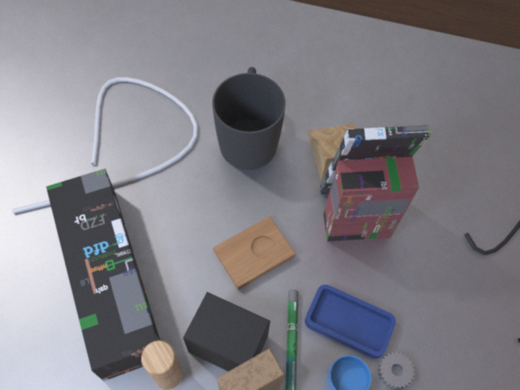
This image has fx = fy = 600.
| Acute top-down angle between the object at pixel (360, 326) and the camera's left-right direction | 25° |
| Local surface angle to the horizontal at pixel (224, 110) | 86° |
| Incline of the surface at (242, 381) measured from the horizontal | 0° |
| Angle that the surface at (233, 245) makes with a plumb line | 90° |
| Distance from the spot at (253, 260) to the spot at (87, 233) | 16.9 centimetres |
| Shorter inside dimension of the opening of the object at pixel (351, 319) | 3.8 centimetres |
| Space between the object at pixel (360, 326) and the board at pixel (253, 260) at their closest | 4.3 centimetres |
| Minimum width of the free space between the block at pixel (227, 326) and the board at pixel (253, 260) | 3.0 centimetres |
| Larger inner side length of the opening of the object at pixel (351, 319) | 7.5 centimetres |
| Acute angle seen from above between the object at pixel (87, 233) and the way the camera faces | 24° |
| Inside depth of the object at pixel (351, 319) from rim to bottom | 0.8 centimetres |
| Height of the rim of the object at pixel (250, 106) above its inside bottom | 7.9 centimetres |
